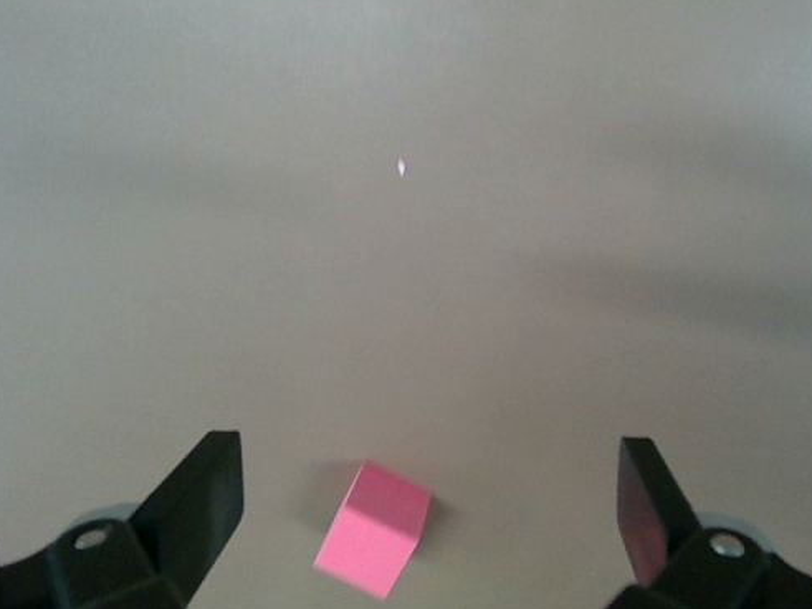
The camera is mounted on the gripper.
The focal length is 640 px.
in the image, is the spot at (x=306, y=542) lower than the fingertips Yep
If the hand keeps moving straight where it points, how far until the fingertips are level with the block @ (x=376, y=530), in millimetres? 288
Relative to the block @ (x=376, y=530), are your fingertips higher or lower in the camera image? Higher
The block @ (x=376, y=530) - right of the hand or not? Nope
